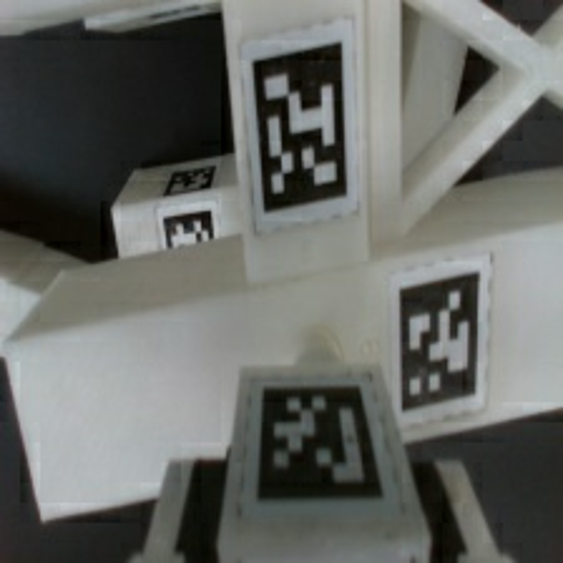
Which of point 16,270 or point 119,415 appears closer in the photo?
point 119,415

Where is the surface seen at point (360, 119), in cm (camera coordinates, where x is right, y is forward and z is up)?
(1.6, 8.3, 1.8)

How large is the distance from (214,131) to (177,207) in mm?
48

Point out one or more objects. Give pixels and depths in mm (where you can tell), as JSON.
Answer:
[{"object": "broad white chair slab", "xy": [227, 327], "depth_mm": 90}, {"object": "short square white post", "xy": [315, 443]}]

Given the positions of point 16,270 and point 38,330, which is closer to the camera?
point 38,330

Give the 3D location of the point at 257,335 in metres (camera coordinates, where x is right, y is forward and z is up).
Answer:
(-0.006, 0.090, -0.007)

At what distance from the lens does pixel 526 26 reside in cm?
18.5

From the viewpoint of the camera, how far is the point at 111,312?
0.092 m

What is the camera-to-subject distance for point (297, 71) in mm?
80

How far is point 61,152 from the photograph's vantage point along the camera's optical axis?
19.1 centimetres

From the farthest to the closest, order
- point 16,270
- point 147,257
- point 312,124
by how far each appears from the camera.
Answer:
point 16,270 > point 147,257 > point 312,124

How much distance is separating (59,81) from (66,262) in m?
0.048

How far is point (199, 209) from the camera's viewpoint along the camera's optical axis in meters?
0.150

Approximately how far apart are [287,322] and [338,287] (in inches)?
0.48

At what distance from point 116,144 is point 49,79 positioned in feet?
0.110

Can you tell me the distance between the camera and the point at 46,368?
9.1 cm

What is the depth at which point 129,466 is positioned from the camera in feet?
0.313

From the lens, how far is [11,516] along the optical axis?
0.226 meters
